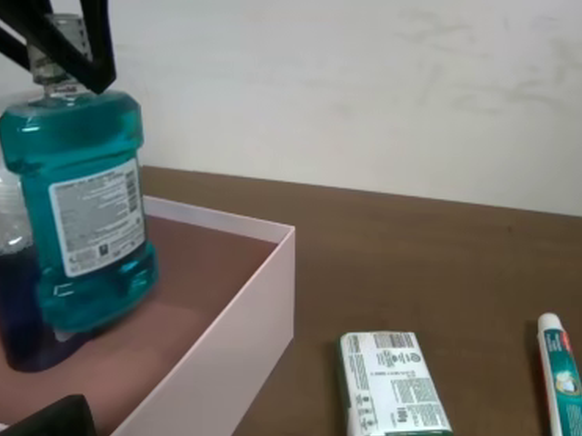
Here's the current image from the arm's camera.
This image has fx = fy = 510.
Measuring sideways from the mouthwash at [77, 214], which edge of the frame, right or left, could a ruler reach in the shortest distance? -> left
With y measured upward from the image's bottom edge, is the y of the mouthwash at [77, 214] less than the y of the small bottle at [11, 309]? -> no
